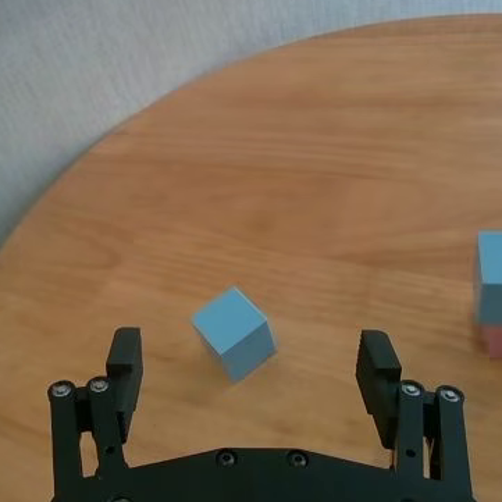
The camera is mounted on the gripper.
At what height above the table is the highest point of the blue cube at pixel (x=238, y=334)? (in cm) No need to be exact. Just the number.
3
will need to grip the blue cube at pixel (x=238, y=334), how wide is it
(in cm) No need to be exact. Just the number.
3
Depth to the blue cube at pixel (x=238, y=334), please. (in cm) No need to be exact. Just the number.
27
